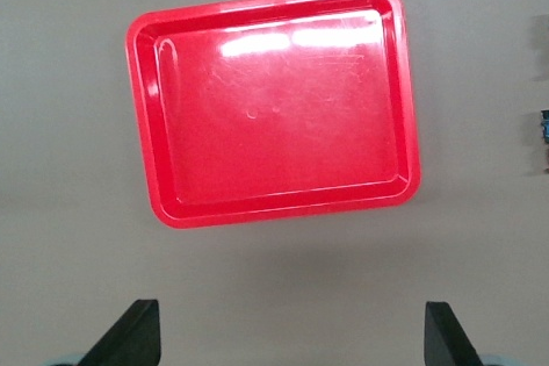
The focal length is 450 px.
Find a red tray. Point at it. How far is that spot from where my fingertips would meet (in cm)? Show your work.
Where the fingertips would meet: at (293, 311), depth ≈ 16.4 cm
Red tray: at (275, 100), depth ≈ 56.3 cm
Forward = object depth - fingertip depth = 56.3 - 16.4 = 39.9 cm
Right of the fingertips ≈ -4.7 cm
Down from the fingertips ≈ -11.3 cm
Straight-line distance = sqrt(forward^2 + right^2 + down^2) = sqrt(39.9^2 + (-4.7)^2 + (-11.3)^2) = 41.7 cm
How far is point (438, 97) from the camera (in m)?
0.557
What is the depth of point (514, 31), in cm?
54.6
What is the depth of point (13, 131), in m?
0.579
